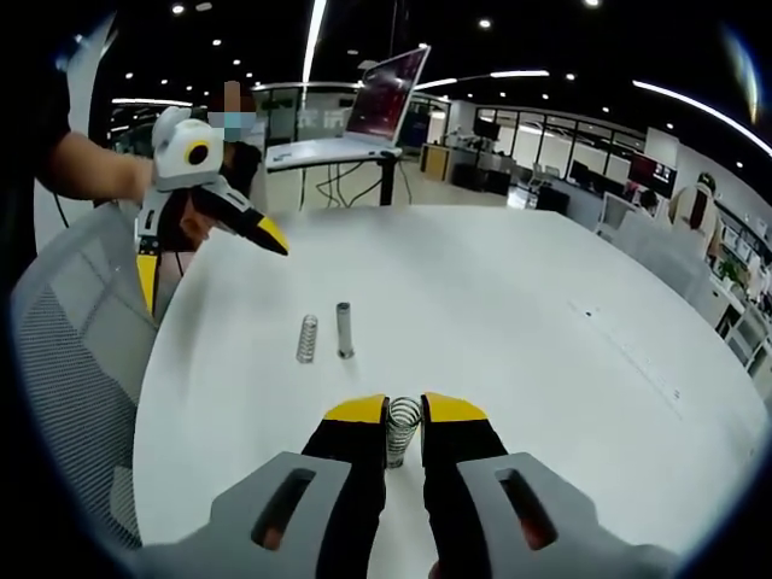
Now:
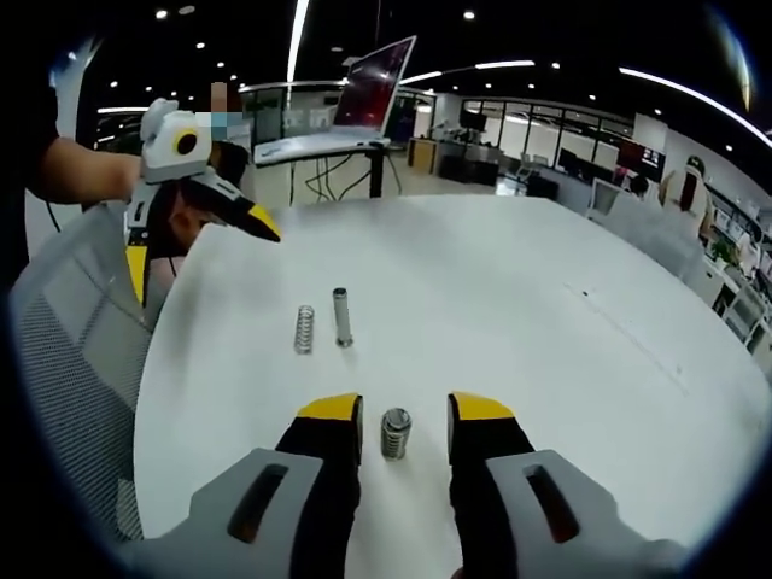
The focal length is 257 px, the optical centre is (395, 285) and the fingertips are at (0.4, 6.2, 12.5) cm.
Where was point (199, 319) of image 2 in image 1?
[204, 325]
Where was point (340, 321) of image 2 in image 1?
[343, 334]
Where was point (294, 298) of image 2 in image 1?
[299, 307]
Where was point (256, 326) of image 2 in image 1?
[260, 334]
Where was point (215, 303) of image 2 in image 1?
[221, 309]
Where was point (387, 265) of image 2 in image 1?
[393, 277]
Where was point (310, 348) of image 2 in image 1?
[312, 357]
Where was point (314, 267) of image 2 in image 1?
[320, 276]
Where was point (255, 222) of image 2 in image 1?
[263, 234]
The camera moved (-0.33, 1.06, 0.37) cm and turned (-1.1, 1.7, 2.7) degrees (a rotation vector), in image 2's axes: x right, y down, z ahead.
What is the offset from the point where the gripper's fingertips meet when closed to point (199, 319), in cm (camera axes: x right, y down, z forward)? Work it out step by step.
Same point in image 1: (204, 325)
Lens distortion: large, but it mostly cancels out here
With the camera's turn undone = (204, 325) rotated by (1.1, -1.7, -2.7) degrees = (195, 330)
Shift in y = 330 - 319 = 11 px
Pixels from centre = 330 - 285 = 45 px
Depth = (focal length * move down - pixels from centre * move ahead) / shift = (257 * 1.06 - 45 * 0.37) / 11 = (272.42 - 16.65) / 11 = 255.77 / 11 = 23.3 cm
Right of the camera ≈ -22.9 cm
Down from the camera ≈ 3.9 cm
From the fingertips = (right, down, depth) - fingertips = (-22.9, 3.9, 23.3) - (0.4, 6.2, 12.5) = (-23.3, -2.3, 10.8) cm
Would closing now pinch that exact spot? no
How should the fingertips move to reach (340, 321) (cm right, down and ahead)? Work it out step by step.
Same point in image 1: (343, 334)
Lens distortion: too large to triangulate
Depth by eye ≈ 21.1 cm
Right of the camera = (x - centre x) * depth / focal length = (340 - 395) * 21.1 / 257 = -4.5 cm
Down from the camera = (y - centre y) * depth / focal length = (321 - 285) * 21.1 / 257 = 3.0 cm
From the fingertips = (right, down, depth) - fingertips = (-4.5, 3.0, 21.1) - (0.4, 6.2, 12.5) = (-4.9, -3.2, 8.6) cm
Would closing now pinch that exact spot? no
